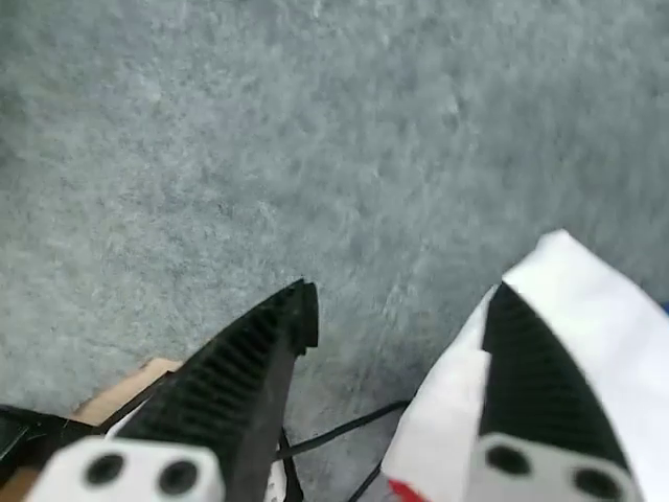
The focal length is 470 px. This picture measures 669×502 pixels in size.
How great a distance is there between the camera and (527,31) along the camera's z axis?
0.22 meters

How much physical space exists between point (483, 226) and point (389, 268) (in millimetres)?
54

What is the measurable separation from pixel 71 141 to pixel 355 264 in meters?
0.15

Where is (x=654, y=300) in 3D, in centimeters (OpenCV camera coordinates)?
(18.2, 3.1, 26.5)

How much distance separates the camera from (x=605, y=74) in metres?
0.23

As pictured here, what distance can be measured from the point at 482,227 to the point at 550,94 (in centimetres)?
7.1

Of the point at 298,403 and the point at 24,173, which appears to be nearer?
the point at 24,173

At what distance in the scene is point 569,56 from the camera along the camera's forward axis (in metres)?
0.22

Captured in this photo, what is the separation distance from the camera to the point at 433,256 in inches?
9.95

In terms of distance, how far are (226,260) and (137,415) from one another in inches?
6.53

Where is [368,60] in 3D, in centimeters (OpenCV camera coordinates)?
(1.8, -8.6, 22.2)

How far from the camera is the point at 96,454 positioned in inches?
2.97

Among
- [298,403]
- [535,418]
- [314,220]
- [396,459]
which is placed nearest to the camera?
[535,418]

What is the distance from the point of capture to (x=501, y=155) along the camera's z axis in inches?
9.34

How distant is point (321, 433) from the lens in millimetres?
282

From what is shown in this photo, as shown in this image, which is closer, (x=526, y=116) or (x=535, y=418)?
(x=535, y=418)

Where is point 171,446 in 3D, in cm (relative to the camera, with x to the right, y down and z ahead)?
(-2.6, 3.3, 7.9)

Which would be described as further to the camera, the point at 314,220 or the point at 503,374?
the point at 314,220

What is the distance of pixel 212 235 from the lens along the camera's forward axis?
9.66 inches

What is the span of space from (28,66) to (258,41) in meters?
0.11

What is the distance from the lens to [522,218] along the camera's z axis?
24.8 cm

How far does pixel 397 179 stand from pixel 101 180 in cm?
14.7

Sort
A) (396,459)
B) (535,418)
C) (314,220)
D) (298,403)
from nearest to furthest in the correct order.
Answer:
(535,418) → (396,459) → (314,220) → (298,403)
